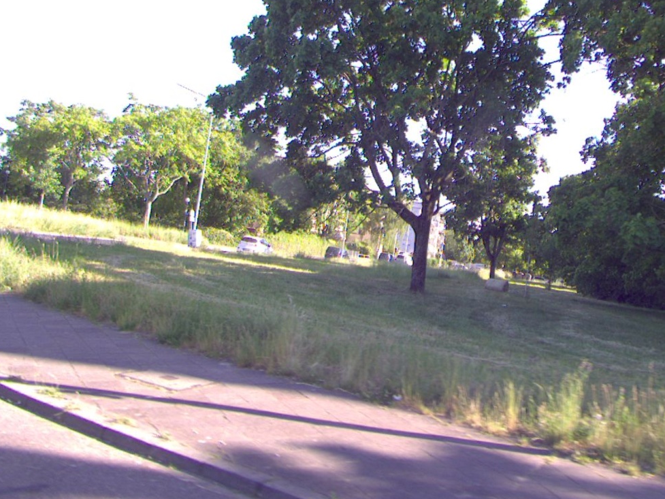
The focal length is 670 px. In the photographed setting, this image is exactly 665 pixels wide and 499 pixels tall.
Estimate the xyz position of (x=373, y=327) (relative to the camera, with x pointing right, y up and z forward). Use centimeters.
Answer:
(75, -133, 1196)

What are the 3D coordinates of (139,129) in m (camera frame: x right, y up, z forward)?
(-16.41, 9.95, 60.78)

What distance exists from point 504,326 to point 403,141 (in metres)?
8.50

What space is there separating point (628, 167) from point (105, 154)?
158ft

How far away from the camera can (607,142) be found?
37.4 metres

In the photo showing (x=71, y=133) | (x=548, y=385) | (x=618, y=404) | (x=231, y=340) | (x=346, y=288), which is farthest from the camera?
(x=71, y=133)

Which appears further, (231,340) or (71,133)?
(71,133)

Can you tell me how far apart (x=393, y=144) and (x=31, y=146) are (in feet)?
152

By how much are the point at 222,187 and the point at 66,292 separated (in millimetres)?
59926

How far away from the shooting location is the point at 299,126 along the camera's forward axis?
27048mm

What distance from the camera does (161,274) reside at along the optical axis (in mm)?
17150

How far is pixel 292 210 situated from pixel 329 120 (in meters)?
4.33

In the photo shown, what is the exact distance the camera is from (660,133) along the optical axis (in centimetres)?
1541

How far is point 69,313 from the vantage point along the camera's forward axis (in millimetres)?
10025

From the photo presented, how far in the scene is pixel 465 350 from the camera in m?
10.4

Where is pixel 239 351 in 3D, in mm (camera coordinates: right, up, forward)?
(-1039, -1127, 7916)

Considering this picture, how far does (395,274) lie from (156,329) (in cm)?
3034

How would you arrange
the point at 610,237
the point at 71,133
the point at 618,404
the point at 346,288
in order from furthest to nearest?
the point at 71,133, the point at 346,288, the point at 610,237, the point at 618,404

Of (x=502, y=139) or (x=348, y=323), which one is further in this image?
(x=502, y=139)

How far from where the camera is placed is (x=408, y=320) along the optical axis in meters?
14.6

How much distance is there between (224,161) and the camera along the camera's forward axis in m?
67.9

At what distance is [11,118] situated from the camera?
69101 millimetres

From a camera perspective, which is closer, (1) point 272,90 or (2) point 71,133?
(1) point 272,90
